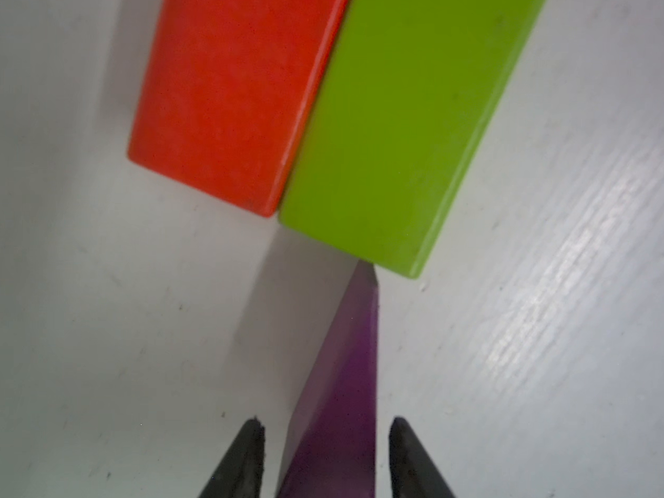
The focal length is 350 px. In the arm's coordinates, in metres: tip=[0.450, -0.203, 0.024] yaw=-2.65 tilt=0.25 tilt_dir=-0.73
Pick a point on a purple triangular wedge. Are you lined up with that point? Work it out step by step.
Purple triangular wedge: pixel (328, 483)
Spot straight below the gripper: (327, 436)
Error right in the picture ~ 0.002 m
Error up in the picture ~ -0.003 m
Picture right, in the arm's axes = (cos(yaw), sin(yaw)) = (cos(-2.65), sin(-2.65)) = (-0.882, -0.472)
Picture up, in the arm's axes = (-sin(yaw), cos(yaw)) = (0.472, -0.882)
Move = error right * picture right + error up * picture up = 0.002 * (-0.882, -0.472) + (-0.003) * (0.472, -0.882) = (-0.003, 0.002) m
Goal = tip + move = (0.450, -0.203) + (-0.003, 0.002) = (0.447, -0.201) m
Distance to move = sqrt((-0.003)**2 + 0.002**2) = 0.004 m
Lined up (within 0.02 m)? 0.004 < 0.02, so yes
